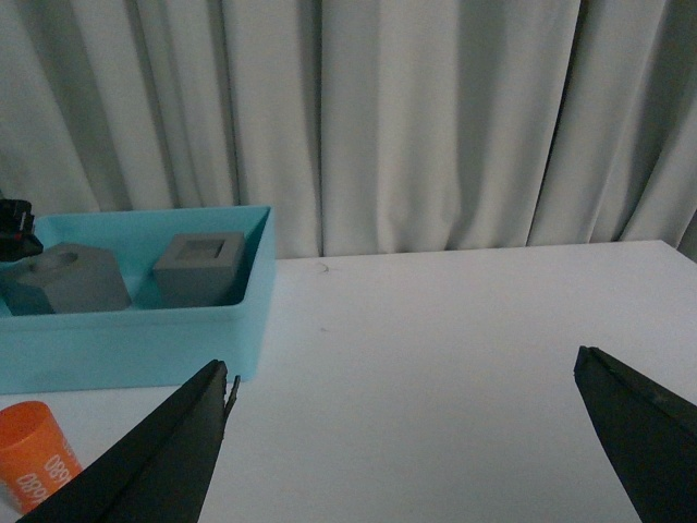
The gripper is lined up with the orange cylinder once it moves 23.5 cm to the left and 20.8 cm down.
Looking down the gripper's axis, the fingertips are behind the orange cylinder by 12.4 cm.
